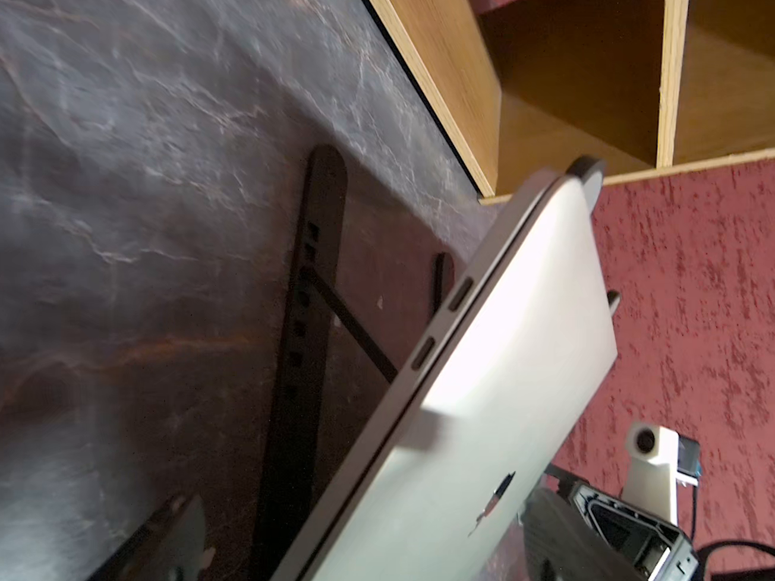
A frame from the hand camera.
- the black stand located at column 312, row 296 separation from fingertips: 12 cm.
